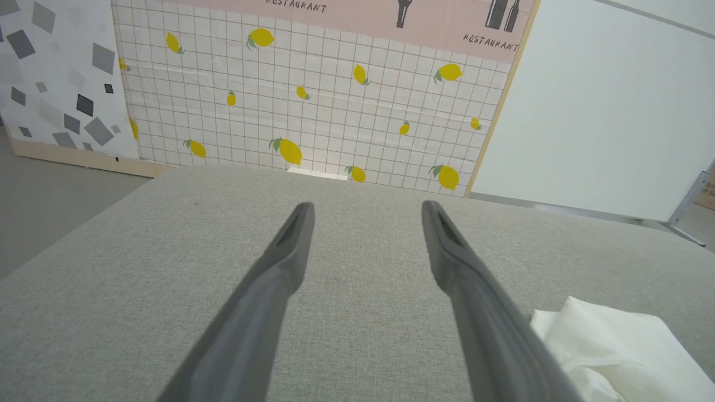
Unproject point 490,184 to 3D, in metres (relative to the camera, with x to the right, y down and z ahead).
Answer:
(0.594, -0.034, 1.207)

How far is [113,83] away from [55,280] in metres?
0.974

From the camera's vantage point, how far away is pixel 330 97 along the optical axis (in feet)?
2.984

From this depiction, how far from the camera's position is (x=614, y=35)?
921 millimetres

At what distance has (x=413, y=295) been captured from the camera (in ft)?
0.916

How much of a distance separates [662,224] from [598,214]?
0.376 meters

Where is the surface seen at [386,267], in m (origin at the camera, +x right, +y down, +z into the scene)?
(0.034, 0.085, 0.308)

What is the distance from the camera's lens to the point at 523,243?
388 mm

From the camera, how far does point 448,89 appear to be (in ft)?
2.900

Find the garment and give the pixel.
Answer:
(609, 347)

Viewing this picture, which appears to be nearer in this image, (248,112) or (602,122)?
(248,112)

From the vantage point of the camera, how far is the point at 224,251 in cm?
29.8

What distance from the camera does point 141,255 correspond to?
27.8 cm

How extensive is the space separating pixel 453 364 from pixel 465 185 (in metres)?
0.892

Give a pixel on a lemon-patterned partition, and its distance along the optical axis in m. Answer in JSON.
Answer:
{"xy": [313, 100], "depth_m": 0.917}

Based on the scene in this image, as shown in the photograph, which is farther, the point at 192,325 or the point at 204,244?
the point at 204,244

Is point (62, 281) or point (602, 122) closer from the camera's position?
point (62, 281)

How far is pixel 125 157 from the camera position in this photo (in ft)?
3.405

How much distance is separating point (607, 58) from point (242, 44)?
4.176 feet
